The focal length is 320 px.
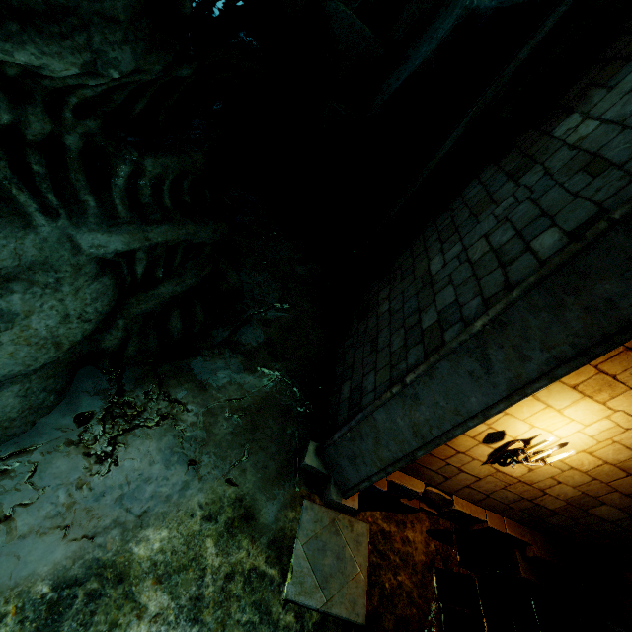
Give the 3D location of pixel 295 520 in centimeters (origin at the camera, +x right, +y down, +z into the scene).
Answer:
(-27, 278, 428)

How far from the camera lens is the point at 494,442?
425 centimetres

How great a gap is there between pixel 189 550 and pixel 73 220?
12.3 feet

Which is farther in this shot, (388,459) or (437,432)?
(388,459)

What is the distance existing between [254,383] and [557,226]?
15.3 ft

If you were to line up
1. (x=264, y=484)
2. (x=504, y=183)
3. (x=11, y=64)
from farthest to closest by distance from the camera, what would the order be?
(x=504, y=183) > (x=264, y=484) > (x=11, y=64)

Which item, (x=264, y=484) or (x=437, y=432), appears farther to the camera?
(x=264, y=484)

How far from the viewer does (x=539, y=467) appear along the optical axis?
4406mm

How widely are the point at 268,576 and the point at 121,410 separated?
2.73 m

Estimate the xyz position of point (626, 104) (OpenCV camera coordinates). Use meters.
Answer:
(3.46, -2.36, 3.53)

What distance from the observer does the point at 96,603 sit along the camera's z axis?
301 cm

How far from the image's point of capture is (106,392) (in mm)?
4285

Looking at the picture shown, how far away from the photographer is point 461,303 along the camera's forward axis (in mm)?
4125

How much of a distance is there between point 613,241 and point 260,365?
4.89 meters

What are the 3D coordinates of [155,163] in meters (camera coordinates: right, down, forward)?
(-1.61, -1.53, 3.17)

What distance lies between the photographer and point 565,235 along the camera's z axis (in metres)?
3.26

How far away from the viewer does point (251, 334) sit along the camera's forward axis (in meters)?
6.32

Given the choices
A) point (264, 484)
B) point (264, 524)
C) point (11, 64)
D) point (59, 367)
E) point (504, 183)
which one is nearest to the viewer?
point (11, 64)

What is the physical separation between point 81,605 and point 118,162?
4.22m

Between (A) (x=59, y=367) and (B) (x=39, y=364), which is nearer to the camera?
(B) (x=39, y=364)

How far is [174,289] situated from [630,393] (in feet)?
18.8

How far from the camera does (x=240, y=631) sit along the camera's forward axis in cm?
335

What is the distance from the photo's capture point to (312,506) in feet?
14.7
